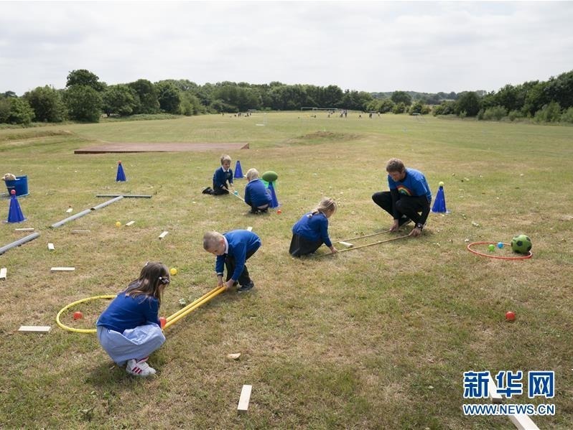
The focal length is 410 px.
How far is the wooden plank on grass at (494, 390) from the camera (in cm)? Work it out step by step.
Edge pixels: (489, 376), (501, 402)
True span: about 26.5 cm
Span in pixels = sqrt((501 - 489)^2 + (402 - 376)^2) = 29 px
Distance from the camera = focal length * true span / span in pixels = 410 * 26.5 / 29 = 374.7 cm
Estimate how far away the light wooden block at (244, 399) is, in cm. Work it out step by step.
Edge pixels: (247, 384), (241, 411)
True span: about 26.0 cm
Span in pixels = sqrt((247 - 241)^2 + (411 - 384)^2) = 28 px
Distance from the camera = focal length * true span / span in pixels = 410 * 26.0 / 28 = 380.7 cm
